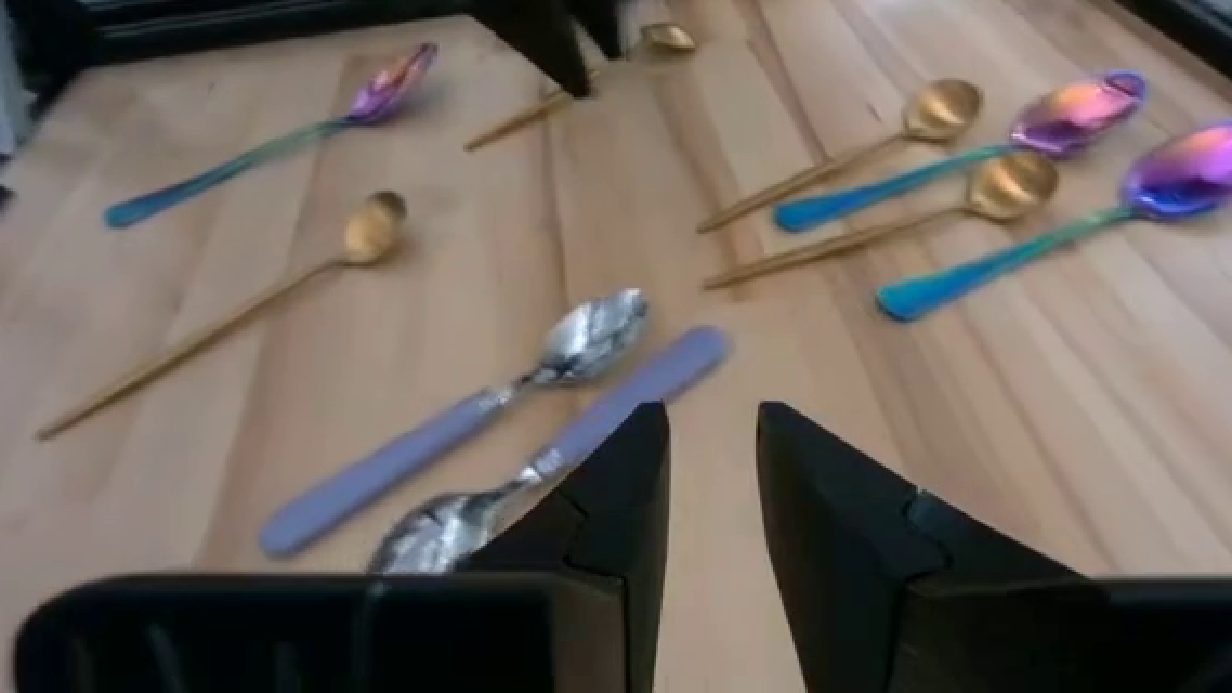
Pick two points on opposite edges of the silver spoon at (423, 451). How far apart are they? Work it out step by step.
Actual size ~ 16.3 cm
Edges: (272, 554), (647, 301)
Size in the image = sqrt((647 - 272)**2 + (554 - 301)**2) = 452 px
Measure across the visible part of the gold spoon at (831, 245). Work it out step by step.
Actual size ~ 17.5 cm
Edges: (707, 287), (1056, 171)
Size in the image = sqrt((1056 - 707)**2 + (287 - 171)**2) = 368 px
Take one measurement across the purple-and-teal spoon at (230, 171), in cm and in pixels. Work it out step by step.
Actual size ~ 18.8 cm
Edges: (125, 226), (425, 70)
Size in the image = sqrt((425 - 125)**2 + (226 - 70)**2) = 338 px
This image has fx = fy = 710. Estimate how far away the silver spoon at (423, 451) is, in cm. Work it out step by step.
Depth = focal length * actual size / size in the image = 710 * 16.3 / 452 = 25.6 cm
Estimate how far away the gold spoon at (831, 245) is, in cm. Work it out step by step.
Depth = focal length * actual size / size in the image = 710 * 17.5 / 368 = 33.8 cm
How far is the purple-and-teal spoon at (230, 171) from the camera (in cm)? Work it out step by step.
Depth = focal length * actual size / size in the image = 710 * 18.8 / 338 = 39.5 cm
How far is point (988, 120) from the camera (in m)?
0.393
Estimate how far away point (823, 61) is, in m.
0.448
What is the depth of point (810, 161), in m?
0.378
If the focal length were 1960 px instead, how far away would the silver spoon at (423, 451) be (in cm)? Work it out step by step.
Depth = focal length * actual size / size in the image = 1960 * 16.3 / 452 = 70.7 cm
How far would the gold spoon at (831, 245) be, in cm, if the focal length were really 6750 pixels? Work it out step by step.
Depth = focal length * actual size / size in the image = 6750 * 17.5 / 368 = 321.0 cm
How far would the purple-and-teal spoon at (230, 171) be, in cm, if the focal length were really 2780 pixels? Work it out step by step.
Depth = focal length * actual size / size in the image = 2780 * 18.8 / 338 = 154.6 cm
